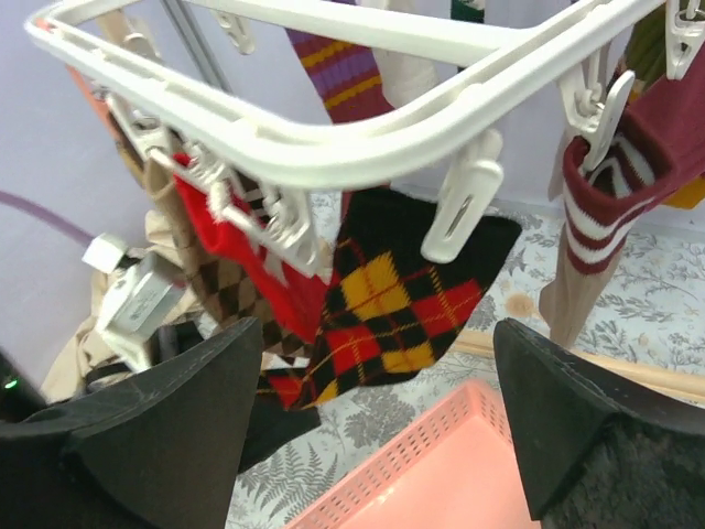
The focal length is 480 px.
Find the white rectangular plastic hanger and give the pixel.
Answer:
(349,143)

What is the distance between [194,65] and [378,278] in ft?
2.700

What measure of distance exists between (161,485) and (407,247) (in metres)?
0.140

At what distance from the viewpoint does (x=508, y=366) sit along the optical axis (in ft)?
0.432

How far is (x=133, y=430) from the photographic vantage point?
75 mm

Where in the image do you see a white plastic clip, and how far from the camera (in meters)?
(459, 198), 0.168 meters

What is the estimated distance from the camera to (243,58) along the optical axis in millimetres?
873

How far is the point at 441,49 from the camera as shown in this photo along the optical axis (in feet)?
0.637

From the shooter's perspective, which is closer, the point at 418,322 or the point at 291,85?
the point at 418,322

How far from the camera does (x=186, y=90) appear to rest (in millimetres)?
184

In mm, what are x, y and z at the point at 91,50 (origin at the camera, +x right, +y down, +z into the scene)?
(-131, -108, 246)

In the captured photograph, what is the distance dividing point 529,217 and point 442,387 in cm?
32.4

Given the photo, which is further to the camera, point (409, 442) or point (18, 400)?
point (409, 442)

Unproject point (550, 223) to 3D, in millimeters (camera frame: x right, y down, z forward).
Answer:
(316, -66, 743)

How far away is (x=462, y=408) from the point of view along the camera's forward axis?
557 millimetres

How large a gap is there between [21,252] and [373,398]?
555mm

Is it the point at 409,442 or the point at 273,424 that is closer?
the point at 273,424

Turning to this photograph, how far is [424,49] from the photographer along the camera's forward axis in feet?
0.658

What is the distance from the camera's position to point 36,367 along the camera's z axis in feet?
2.539
